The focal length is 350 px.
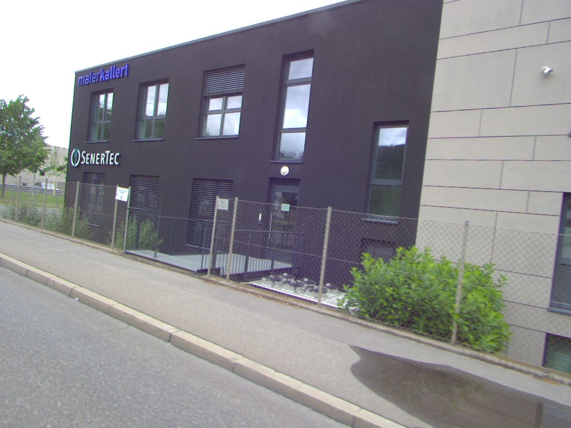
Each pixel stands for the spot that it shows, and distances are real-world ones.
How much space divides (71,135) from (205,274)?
50.9ft

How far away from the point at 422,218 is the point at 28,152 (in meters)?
32.1

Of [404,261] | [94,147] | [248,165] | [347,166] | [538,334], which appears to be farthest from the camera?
[94,147]

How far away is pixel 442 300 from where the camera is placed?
491 cm

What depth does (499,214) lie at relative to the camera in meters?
7.68

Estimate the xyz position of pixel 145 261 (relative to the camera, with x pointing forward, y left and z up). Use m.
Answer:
(8.02, 3.21, -1.05)

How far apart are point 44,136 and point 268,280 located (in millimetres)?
34298

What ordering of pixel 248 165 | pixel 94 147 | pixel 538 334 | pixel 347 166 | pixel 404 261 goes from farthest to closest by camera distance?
pixel 94 147 > pixel 248 165 > pixel 347 166 > pixel 538 334 > pixel 404 261

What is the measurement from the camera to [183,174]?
13.3 m

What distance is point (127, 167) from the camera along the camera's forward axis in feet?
50.7

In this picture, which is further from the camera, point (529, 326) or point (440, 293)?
point (529, 326)

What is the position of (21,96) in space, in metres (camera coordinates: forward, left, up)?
(30.89, 23.02, 9.84)

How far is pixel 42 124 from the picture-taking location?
30741 millimetres

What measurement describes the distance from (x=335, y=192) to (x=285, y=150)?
3038 mm

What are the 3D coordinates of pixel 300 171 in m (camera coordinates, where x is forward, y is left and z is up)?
(10.54, -0.45, 1.23)

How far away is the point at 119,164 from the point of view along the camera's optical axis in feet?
51.7

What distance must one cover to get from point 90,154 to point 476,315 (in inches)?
700

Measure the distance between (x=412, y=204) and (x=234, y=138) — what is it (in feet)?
20.7

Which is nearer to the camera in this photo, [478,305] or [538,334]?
[478,305]

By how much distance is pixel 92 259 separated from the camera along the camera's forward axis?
7.88m

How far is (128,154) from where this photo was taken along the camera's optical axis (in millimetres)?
15500

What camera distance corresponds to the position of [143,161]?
1481cm

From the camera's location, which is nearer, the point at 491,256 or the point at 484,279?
the point at 484,279
